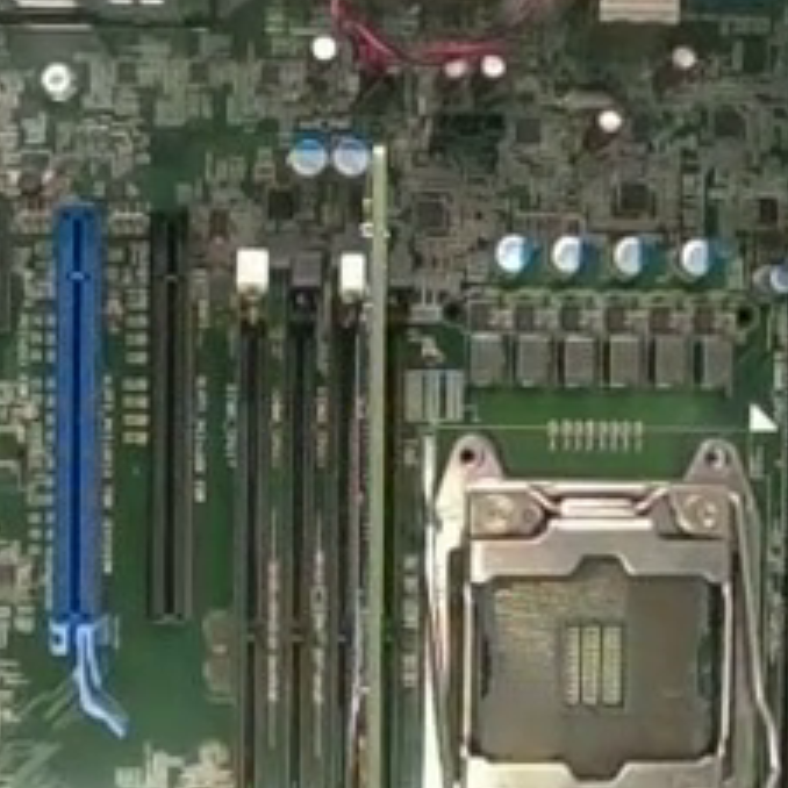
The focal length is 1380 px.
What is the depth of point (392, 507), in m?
0.307
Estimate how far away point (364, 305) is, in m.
0.301
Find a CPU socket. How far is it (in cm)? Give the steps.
Position in the image: (601, 723)
Edge pixels: (427, 656), (762, 661)
Span in pixels = √((762 − 427)² + (661 − 656)²) = 335 px
Real span ≈ 7.6 cm
Distance from the camera = focal length × real span / span in pixels = 1380 × 7.6 / 335 = 31.3 cm
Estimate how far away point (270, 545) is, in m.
0.307
